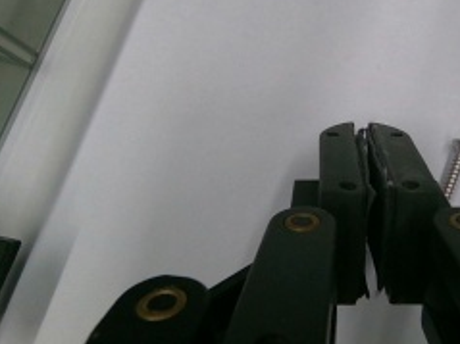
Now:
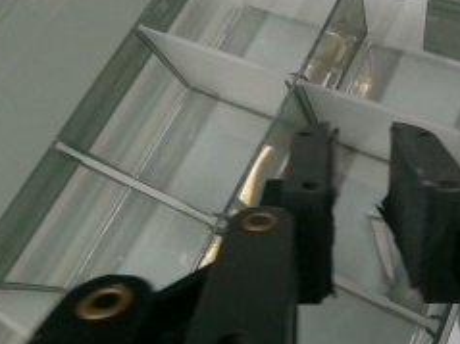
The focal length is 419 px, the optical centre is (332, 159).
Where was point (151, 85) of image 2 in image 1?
out of view
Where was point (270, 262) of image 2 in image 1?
on the gripper
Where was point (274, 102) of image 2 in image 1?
out of view
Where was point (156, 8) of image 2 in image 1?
out of view
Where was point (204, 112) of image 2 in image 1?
out of view
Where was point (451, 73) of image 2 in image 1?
out of view
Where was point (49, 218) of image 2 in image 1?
out of view
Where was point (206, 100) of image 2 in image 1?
out of view
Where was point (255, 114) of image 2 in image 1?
out of view
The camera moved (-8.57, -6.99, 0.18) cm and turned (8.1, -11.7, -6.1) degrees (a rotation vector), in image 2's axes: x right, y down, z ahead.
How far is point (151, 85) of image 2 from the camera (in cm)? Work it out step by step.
Same point in image 1: out of view, so can't triangulate
Depth by eye ≈ 18.4 cm
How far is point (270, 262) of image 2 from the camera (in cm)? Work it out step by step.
Same point in image 1: it moves with the camera, so can't triangulate
Depth by eye ≈ 6.0 cm
